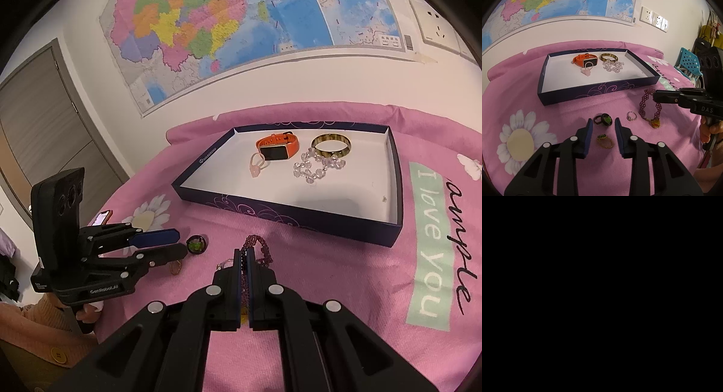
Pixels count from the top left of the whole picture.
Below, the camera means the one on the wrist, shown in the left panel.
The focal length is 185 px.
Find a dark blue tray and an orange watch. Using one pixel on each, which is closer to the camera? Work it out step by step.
Dark blue tray: pixel (283, 217), depth ≈ 17.6 cm
Orange watch: pixel (277, 146), depth ≈ 25.0 cm
Depths: 17.6 < 25.0
Closer: dark blue tray
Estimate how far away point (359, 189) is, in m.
0.175
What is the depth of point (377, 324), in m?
0.086
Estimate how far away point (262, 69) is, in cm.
30.7
